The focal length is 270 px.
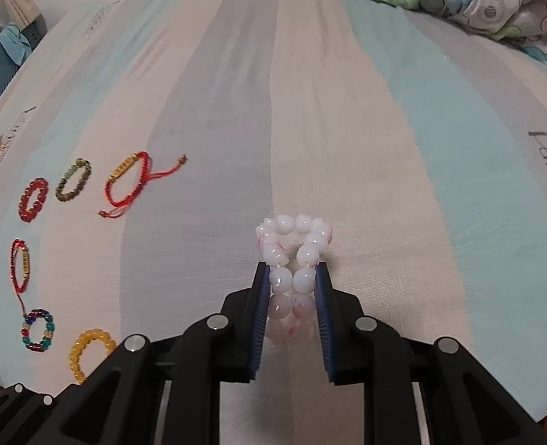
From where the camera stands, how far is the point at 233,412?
17.0 cm

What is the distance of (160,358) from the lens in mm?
71

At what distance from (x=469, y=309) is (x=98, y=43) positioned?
954mm

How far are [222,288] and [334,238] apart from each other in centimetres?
9.9

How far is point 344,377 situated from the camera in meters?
0.07

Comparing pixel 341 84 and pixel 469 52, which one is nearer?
pixel 341 84

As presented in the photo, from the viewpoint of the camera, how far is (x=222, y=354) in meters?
0.07

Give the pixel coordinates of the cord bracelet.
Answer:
[128,182]

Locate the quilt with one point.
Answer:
(485, 1)

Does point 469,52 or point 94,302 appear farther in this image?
point 469,52

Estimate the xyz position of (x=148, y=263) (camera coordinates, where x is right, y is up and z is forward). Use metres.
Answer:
(-0.114, -0.038, 0.227)

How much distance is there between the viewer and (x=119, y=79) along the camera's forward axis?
1.284ft

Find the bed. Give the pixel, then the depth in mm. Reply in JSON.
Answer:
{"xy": [376, 139], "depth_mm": 254}

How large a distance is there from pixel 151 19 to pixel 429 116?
2.345ft

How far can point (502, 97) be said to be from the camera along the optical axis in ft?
0.87

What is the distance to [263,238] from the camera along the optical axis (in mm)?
134

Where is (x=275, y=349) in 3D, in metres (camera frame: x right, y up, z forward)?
(0.000, -0.095, 0.188)

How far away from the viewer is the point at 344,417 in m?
0.16

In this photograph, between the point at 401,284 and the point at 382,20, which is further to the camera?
the point at 382,20

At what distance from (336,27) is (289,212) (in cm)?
38.5
